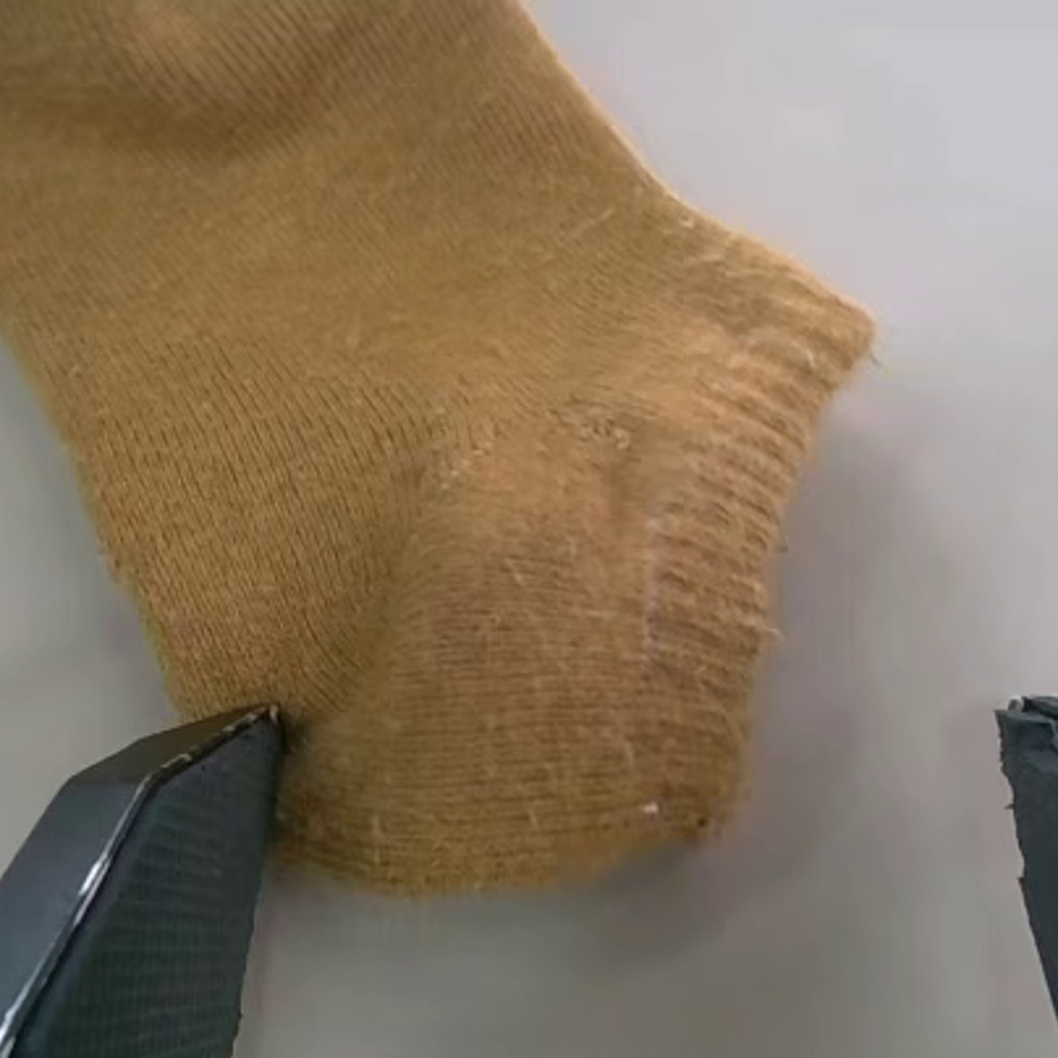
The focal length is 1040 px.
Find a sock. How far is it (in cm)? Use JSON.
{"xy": [433, 417], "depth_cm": 10.3}
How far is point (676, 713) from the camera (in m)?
0.090
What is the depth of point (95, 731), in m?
0.105
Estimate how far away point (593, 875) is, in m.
0.099
